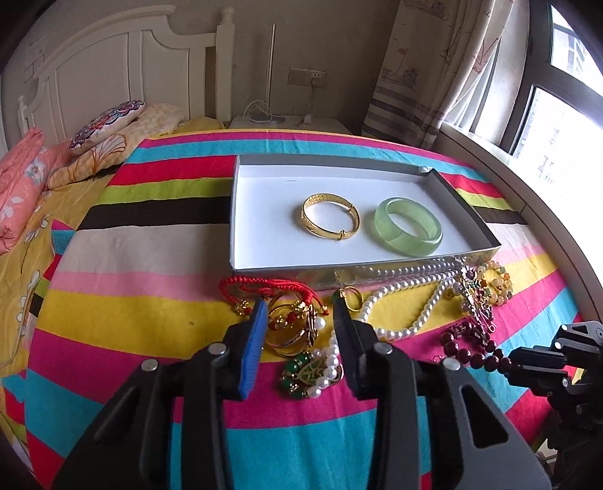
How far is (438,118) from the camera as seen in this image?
0.54m

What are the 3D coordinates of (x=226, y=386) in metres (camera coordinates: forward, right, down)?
(0.064, -0.024, 0.045)

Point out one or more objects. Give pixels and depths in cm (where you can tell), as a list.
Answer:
- gold bangle [324,233]
- red cord bracelet [263,284]
- grey box [339,273]: 15.8 cm
- green brooch [301,372]: 12.6 cm
- jade bangle [400,241]

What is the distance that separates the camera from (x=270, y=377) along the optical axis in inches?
4.97

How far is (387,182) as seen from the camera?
0.30m

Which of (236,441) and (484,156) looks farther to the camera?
(484,156)

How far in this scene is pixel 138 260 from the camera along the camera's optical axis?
17.0cm

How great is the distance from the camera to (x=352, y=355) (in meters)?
0.08

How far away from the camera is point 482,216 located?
0.30 m

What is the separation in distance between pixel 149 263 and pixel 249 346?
144mm

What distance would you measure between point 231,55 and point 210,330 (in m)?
1.07

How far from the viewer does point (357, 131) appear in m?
1.09

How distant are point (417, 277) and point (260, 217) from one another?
0.16 meters

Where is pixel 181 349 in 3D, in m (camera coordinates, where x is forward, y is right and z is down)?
(0.128, -0.078, 0.067)

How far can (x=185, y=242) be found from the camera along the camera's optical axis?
0.19 metres

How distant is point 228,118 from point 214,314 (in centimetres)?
105.3

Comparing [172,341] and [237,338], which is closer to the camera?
[237,338]

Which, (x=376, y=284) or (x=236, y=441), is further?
(x=376, y=284)
